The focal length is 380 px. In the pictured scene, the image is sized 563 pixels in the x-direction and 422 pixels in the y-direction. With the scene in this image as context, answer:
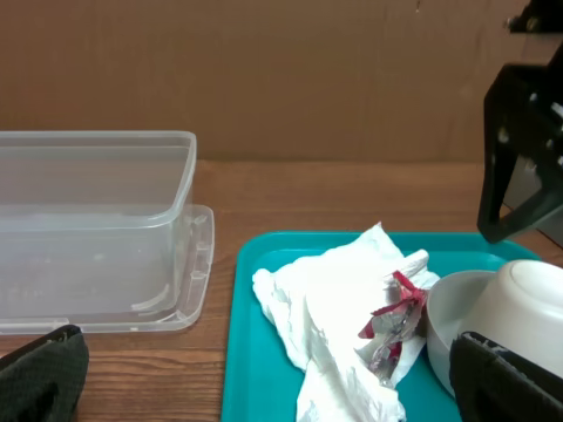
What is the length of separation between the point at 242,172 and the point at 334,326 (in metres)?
0.33

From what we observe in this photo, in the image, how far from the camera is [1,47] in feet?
1.67

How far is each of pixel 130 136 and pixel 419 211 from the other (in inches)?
13.87

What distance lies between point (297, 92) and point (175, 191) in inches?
9.88

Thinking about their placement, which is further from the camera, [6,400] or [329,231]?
[329,231]

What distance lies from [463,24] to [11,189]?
610 mm

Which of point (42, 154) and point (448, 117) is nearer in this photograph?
point (42, 154)

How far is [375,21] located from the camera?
20.40 inches

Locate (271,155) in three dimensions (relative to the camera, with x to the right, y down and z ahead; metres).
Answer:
(-0.016, -0.089, 0.614)

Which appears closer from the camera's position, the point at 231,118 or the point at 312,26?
the point at 312,26

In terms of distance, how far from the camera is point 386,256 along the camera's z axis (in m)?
0.38

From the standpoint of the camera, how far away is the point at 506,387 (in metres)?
0.07

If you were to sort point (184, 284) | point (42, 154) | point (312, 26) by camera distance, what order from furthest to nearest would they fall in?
point (312, 26) > point (42, 154) > point (184, 284)

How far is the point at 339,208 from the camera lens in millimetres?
489

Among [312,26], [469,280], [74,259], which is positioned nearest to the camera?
[74,259]

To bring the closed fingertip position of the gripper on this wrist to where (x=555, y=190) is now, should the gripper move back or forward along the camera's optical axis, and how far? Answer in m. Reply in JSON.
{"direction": "forward", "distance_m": 0.057}

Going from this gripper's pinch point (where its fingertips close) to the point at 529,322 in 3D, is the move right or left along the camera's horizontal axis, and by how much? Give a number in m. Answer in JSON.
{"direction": "right", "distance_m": 0.146}

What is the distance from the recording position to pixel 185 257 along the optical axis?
0.35 m

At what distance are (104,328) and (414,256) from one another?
0.29 meters

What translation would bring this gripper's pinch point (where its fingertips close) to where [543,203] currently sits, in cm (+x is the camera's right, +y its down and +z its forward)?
(11.3, -3.7, 6.5)

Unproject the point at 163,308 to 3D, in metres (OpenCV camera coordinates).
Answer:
(-0.097, 0.081, 0.311)

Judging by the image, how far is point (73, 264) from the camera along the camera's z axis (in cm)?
26.9

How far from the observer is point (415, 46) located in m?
0.54

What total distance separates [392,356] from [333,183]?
1.005 ft

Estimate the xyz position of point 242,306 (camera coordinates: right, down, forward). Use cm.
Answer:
(-3.3, 7.9, 31.5)

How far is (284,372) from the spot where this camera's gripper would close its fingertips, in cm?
19.6

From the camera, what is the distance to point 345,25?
518 mm
